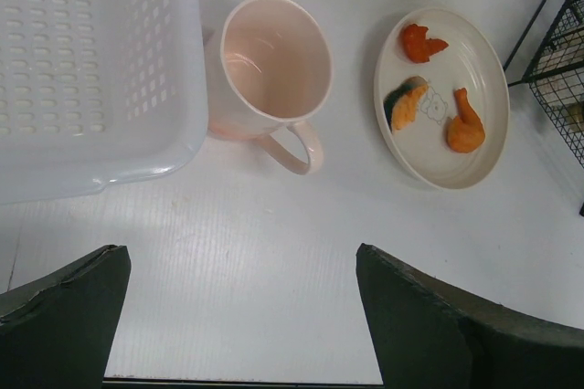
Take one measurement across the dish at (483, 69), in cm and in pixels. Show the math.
Physical size: about 19.3 cm
Opposite edges: (441, 9), (441, 187)
Size in the image = 187 - 9 = 178 px
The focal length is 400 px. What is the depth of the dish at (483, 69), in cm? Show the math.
Depth = focal length * physical size / size in the image = 400 * 19.3 / 178 = 43.4 cm
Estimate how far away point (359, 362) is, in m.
0.389
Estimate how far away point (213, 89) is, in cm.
26.7
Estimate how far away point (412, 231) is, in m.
0.420
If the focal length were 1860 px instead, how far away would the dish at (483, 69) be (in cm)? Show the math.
Depth = focal length * physical size / size in the image = 1860 * 19.3 / 178 = 201.7 cm
